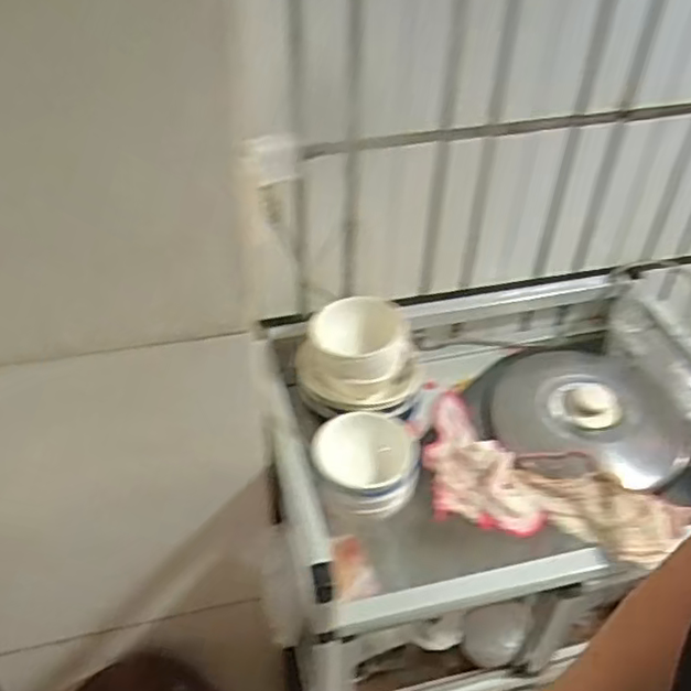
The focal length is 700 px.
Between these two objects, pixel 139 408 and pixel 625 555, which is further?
pixel 139 408

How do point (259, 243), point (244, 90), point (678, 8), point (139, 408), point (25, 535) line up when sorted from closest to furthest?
point (259, 243) < point (678, 8) < point (244, 90) < point (139, 408) < point (25, 535)

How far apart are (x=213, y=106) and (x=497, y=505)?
22.03 inches

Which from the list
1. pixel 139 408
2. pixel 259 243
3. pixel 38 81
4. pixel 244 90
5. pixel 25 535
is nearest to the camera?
pixel 38 81

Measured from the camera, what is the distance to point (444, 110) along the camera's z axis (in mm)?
1191

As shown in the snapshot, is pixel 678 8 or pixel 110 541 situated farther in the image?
pixel 110 541

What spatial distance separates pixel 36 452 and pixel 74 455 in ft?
0.211

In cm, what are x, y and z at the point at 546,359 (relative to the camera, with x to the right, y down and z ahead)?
(28.7, 2.1, 101.9)

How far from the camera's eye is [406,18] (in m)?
0.913

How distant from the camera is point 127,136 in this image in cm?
53.0

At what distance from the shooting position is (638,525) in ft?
2.622

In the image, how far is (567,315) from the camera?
109.7 centimetres

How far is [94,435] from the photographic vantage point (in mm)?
1206

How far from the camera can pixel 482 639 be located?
0.958 m

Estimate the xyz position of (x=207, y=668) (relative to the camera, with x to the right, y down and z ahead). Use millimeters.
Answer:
(-240, 562, 1192)

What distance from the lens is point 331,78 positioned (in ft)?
3.321

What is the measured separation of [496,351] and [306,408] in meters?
0.359

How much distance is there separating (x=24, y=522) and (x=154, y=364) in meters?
0.492

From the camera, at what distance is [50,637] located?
4.620 ft

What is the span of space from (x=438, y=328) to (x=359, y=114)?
376 mm

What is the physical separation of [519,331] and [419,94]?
0.402m

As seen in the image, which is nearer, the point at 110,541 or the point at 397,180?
the point at 397,180

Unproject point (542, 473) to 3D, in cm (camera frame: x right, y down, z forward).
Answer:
(24.3, 15.9, 87.3)
